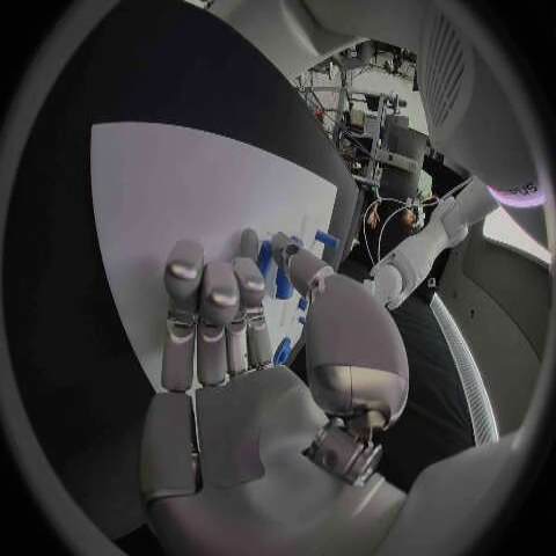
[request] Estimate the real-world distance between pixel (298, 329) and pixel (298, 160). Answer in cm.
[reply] I'd say 35.7cm.
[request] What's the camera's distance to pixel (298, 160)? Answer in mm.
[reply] Around 172mm.
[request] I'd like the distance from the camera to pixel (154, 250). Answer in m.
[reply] Its depth is about 0.080m.
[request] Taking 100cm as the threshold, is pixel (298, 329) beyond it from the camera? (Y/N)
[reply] N
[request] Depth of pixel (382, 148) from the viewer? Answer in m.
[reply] About 0.888m.
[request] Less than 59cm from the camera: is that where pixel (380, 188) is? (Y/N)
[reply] N
